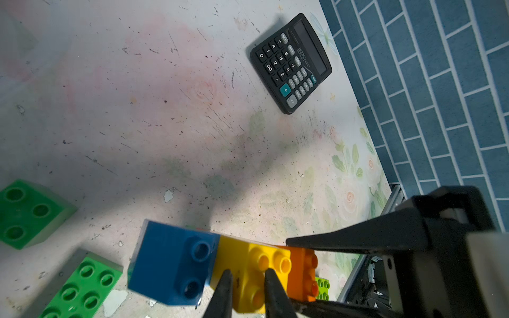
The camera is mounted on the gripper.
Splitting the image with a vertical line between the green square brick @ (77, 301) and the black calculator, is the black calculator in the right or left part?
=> Right.
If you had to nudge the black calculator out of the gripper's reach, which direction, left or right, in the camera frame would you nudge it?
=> Right.
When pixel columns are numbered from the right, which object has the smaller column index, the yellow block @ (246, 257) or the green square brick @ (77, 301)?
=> The yellow block.
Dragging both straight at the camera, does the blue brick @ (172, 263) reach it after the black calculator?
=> No.
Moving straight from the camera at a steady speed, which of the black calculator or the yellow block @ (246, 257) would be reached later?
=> The black calculator.
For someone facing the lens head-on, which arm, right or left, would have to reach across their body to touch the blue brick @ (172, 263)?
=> Left.
